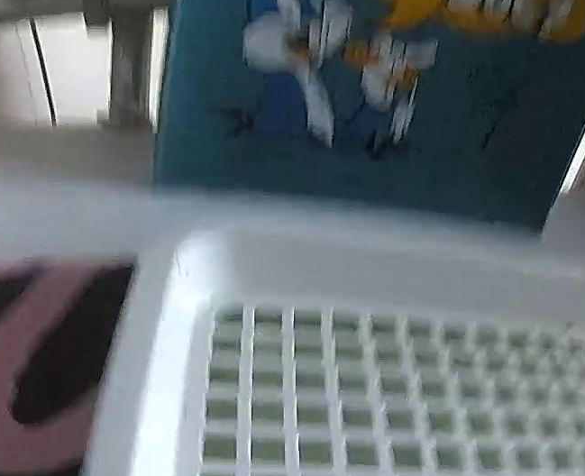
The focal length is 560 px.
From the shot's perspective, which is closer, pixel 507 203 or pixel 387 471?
pixel 387 471

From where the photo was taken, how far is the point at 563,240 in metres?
0.35

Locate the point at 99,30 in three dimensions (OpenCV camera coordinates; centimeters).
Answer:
(-13.8, -15.3, 35.9)

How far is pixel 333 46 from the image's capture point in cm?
30.0

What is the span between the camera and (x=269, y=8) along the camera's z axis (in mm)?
284

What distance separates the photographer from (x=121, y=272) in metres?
0.24

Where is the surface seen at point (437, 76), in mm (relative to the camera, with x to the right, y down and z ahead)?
(79, -98, 310)

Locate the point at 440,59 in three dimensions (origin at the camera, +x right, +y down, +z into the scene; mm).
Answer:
(80, -108, 305)

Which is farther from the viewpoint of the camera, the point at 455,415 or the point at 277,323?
the point at 277,323

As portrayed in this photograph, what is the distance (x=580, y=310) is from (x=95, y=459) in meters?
0.22

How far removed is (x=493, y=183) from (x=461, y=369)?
0.17m

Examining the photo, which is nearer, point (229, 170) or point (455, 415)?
point (455, 415)

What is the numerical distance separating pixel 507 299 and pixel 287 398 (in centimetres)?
11.6

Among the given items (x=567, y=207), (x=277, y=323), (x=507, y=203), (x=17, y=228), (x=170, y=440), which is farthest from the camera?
(x=567, y=207)

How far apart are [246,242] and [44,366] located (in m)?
0.09

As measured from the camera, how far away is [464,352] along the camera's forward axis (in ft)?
0.71

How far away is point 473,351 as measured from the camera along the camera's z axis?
218mm

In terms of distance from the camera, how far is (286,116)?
12.44 inches

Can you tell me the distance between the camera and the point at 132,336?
0.551ft

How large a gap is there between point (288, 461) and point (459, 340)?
97 mm

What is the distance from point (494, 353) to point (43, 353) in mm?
185

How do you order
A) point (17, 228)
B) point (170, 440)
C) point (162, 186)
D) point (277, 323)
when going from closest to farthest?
point (170, 440) → point (277, 323) → point (17, 228) → point (162, 186)

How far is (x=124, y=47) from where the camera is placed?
1.220 feet
